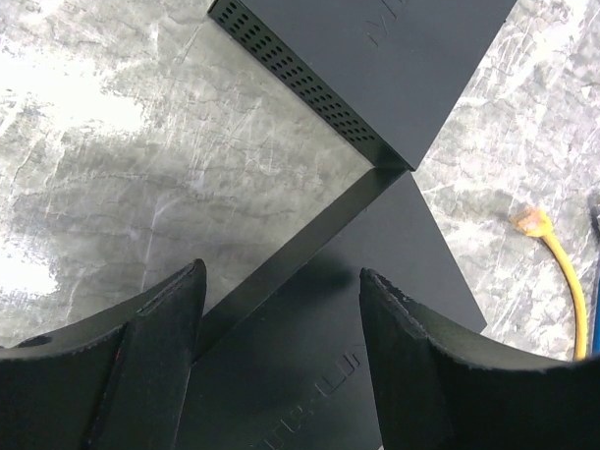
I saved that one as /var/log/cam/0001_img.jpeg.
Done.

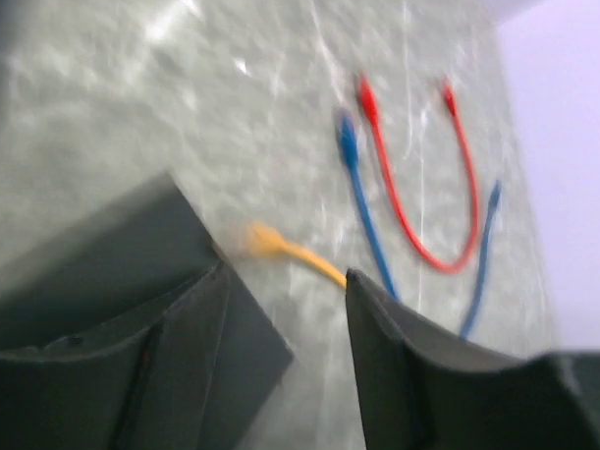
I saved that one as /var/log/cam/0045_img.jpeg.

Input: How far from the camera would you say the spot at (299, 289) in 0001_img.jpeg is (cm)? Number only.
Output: 14.5
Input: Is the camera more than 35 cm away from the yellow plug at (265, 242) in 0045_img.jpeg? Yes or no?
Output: no
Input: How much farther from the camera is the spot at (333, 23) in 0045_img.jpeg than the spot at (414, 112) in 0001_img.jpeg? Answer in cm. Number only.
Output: 13.6
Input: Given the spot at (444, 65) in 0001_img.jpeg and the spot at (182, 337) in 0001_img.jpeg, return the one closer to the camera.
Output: spot at (182, 337) in 0001_img.jpeg
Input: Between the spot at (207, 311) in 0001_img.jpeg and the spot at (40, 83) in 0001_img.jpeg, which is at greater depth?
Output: spot at (207, 311) in 0001_img.jpeg
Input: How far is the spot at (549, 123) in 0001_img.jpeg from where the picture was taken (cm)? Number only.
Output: 23.4
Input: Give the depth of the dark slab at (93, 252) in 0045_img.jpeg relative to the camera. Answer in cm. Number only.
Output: 14.2
